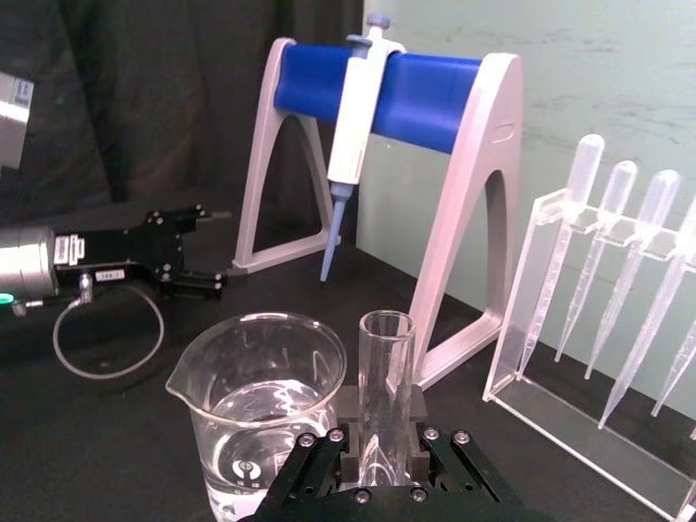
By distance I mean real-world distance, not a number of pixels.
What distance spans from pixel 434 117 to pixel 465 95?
3.0 cm

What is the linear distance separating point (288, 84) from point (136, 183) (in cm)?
44.7

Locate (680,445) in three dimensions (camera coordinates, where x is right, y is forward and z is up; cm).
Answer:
(27.3, 34.8, -15.0)

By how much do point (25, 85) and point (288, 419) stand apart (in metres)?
0.26

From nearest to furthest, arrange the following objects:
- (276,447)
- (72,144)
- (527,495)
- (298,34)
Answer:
(276,447) → (527,495) → (72,144) → (298,34)

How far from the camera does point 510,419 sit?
361mm

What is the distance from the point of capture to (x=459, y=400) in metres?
0.38

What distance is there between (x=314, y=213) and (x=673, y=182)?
2.579 ft

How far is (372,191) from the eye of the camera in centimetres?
100.4

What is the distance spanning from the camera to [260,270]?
58.3 cm

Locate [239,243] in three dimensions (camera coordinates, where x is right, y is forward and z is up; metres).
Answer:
(-0.142, 0.567, 0.025)

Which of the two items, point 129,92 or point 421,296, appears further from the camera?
point 129,92

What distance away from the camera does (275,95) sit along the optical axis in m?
0.49

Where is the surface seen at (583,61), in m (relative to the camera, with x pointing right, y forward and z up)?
(0.338, 0.608, 0.288)

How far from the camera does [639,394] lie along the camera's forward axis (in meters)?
0.39

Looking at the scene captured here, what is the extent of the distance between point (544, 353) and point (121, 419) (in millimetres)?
392

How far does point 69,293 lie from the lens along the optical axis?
35.7 centimetres

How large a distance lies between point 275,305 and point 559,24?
56.8 centimetres

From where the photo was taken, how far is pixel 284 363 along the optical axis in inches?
11.56

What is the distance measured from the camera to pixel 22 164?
0.65 meters

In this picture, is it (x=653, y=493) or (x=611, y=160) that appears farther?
(x=611, y=160)

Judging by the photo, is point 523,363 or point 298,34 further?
point 298,34

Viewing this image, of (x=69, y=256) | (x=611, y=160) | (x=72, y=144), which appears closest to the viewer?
(x=69, y=256)
